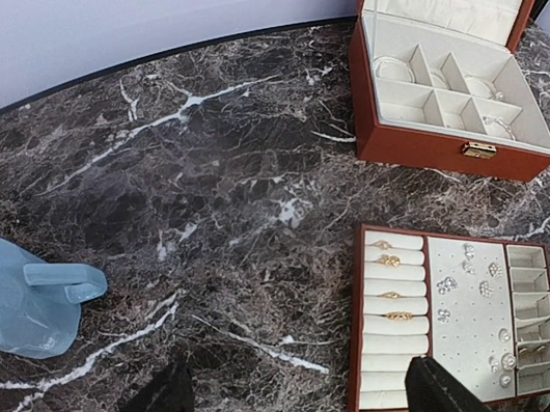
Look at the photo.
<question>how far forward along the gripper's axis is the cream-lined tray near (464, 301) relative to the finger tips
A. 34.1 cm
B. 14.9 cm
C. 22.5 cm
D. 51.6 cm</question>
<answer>B</answer>
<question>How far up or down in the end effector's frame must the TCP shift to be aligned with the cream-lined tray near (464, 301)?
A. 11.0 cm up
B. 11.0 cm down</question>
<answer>B</answer>
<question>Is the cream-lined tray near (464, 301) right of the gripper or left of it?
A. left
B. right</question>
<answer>B</answer>
